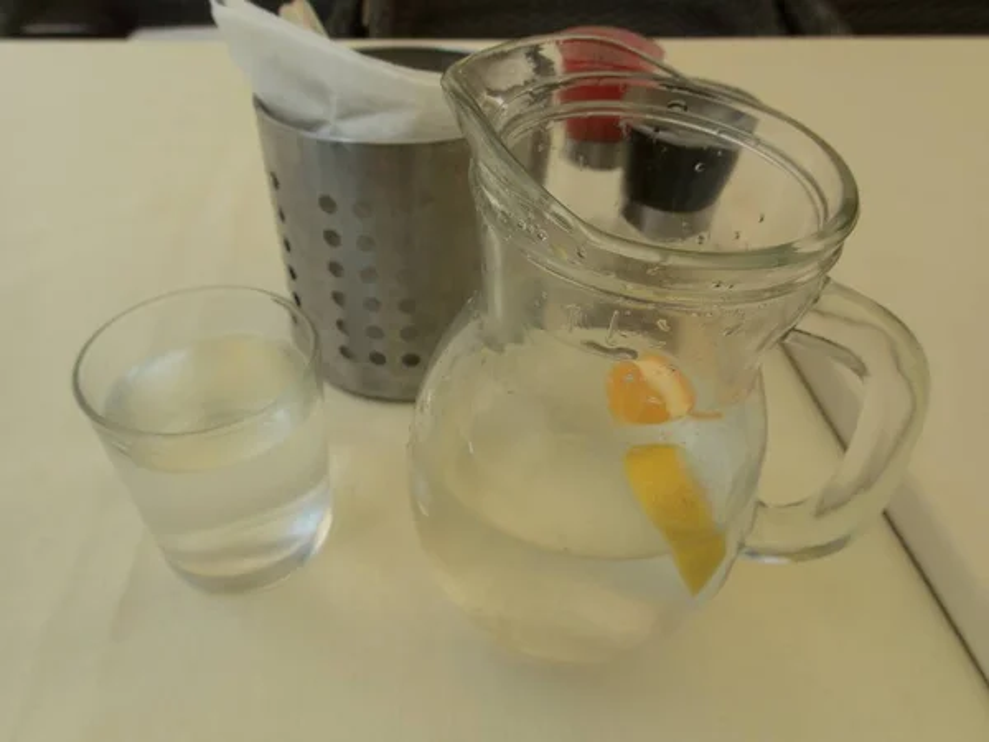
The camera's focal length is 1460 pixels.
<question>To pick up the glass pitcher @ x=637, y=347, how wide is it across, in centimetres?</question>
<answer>About 14.6 centimetres</answer>
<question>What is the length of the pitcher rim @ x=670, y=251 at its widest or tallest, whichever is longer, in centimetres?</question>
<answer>About 11.5 centimetres</answer>
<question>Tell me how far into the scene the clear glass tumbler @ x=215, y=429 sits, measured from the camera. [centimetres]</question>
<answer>About 46.3 centimetres</answer>
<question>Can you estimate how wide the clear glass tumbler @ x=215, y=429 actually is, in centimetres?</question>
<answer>About 7.4 centimetres</answer>
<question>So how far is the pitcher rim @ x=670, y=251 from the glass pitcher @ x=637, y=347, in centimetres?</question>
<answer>About 6.0 centimetres</answer>
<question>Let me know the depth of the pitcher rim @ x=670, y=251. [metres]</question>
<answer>About 0.382 metres</answer>
